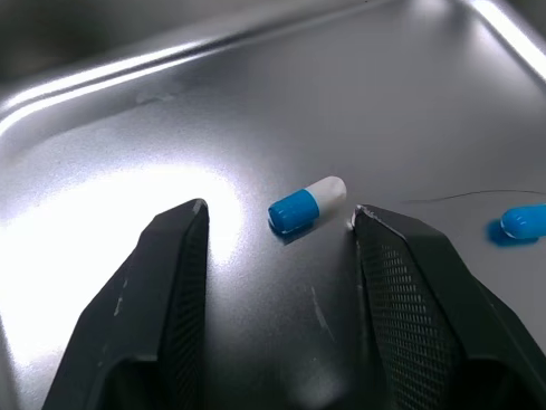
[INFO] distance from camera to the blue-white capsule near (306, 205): 102 millimetres
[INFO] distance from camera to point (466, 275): 74 millimetres
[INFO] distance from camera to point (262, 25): 128 millimetres
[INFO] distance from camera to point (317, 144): 115 millimetres
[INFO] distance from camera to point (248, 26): 126 millimetres
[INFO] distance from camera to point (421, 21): 138 millimetres
